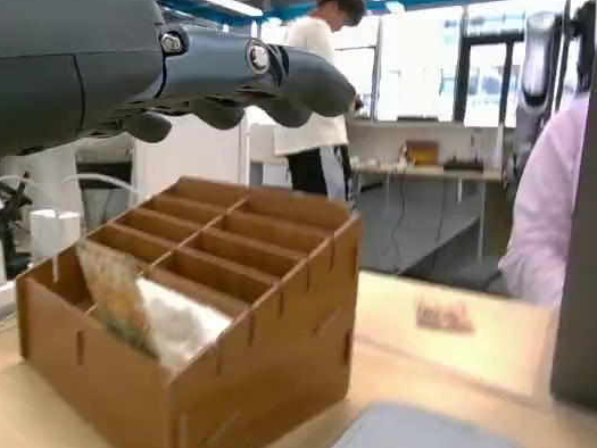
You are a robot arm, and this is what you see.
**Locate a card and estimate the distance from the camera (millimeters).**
column 113, row 293, 243 millimeters

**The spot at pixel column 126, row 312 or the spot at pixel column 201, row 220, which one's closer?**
The spot at pixel column 126, row 312.

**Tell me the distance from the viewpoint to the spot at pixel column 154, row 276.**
Approximately 307 millimeters.

